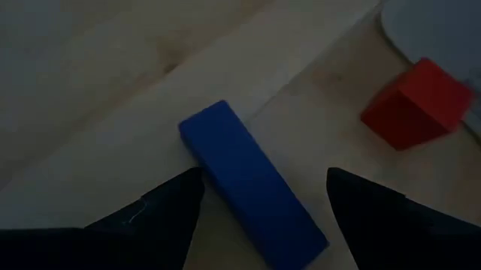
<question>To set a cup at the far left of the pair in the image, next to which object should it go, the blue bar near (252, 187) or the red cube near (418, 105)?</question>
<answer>the blue bar</answer>
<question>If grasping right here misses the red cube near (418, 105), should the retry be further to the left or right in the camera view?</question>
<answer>right</answer>
